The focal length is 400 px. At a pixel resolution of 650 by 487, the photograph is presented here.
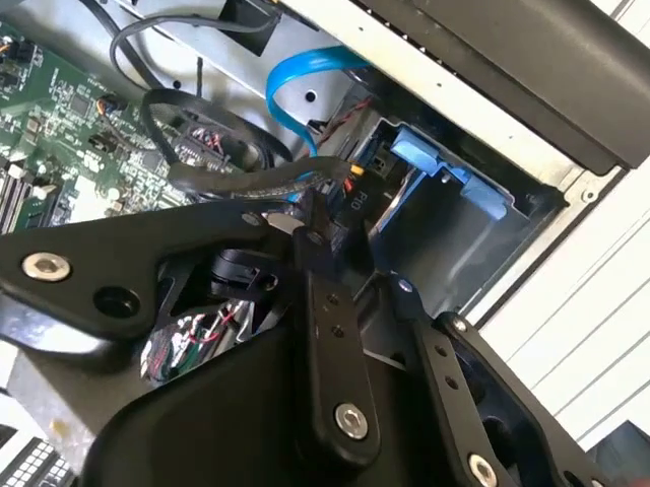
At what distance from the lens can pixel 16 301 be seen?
62 mm

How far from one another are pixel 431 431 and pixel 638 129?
0.372ft

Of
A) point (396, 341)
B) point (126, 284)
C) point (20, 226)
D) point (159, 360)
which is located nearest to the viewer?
point (126, 284)

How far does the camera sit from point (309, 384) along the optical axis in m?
0.069

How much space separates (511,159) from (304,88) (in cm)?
10.3

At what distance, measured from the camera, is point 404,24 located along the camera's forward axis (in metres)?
0.115

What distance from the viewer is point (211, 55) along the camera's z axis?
0.611 feet

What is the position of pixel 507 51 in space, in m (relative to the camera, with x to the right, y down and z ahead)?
(0.053, -0.055, 0.116)

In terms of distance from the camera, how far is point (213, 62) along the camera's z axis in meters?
0.187

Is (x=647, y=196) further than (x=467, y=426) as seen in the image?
Yes

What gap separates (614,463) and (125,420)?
0.770 m

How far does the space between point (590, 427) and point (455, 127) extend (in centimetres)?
38.1

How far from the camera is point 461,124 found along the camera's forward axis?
0.125 meters

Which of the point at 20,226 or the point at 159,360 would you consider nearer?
the point at 159,360

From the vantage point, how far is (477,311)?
15.0 cm

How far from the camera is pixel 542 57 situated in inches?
4.58

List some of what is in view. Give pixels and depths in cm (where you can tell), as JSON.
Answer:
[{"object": "blue bracket", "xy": [437, 162], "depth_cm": 14.0}, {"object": "blue flat wire", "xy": [305, 70]}]

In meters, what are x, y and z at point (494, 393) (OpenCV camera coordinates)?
(0.042, 0.038, 0.099)
